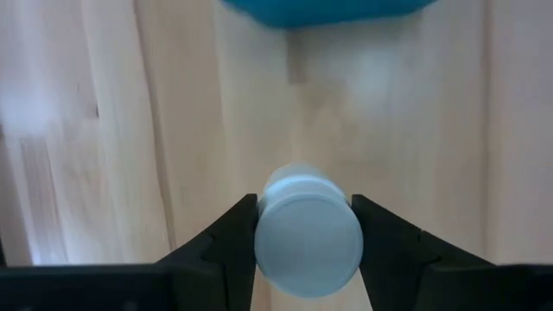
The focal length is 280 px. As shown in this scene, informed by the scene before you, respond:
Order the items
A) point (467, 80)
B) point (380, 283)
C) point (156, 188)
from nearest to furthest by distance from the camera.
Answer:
1. point (380, 283)
2. point (467, 80)
3. point (156, 188)

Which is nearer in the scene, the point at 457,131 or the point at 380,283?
the point at 380,283

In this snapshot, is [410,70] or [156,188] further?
[156,188]

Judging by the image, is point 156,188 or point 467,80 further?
point 156,188

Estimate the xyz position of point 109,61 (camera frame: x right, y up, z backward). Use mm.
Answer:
(-113, 65, -185)

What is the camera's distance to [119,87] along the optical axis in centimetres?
18.8

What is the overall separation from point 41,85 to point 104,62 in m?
0.050

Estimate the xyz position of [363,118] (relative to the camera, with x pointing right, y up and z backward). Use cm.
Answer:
(5.3, 2.5, -17.7)

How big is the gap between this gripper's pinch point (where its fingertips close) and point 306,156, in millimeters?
77

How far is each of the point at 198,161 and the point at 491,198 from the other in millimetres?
192

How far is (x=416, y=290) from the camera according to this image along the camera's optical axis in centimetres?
6.3

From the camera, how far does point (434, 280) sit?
56 mm

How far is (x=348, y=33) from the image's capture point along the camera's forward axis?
17.0 cm

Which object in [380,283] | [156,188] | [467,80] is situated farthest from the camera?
[156,188]

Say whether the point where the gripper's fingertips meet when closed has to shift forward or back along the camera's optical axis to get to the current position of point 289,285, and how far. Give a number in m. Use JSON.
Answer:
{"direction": "back", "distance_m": 0.021}

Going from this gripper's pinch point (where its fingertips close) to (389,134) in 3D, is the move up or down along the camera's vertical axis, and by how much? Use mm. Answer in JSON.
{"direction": "up", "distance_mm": 34}

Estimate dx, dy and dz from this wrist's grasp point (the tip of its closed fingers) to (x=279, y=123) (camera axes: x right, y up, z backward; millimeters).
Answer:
(-10, 41, -72)

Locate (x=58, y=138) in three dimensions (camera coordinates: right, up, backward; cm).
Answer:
(-15.7, 1.4, -19.7)

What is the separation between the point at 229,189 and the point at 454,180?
0.147 m

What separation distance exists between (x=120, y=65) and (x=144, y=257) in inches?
5.41

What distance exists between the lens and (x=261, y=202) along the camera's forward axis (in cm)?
9.9

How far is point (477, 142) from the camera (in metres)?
0.173

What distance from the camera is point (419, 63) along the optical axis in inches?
6.64

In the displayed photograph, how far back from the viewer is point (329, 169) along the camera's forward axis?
0.183 m

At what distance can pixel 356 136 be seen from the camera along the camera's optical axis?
0.586ft

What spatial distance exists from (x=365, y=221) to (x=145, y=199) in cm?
16.5

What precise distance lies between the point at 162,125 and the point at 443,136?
0.183m
